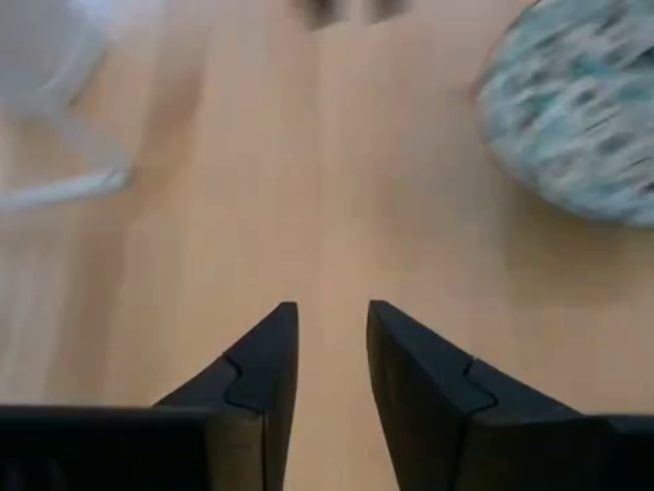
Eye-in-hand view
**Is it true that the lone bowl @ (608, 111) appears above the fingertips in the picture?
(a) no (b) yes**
b

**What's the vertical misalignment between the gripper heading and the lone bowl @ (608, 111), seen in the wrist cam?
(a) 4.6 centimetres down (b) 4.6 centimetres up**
b

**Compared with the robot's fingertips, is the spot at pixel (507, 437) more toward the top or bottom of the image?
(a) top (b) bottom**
b

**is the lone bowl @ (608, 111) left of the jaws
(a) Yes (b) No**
b

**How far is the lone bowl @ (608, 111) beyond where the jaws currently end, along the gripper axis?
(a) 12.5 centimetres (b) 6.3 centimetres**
a

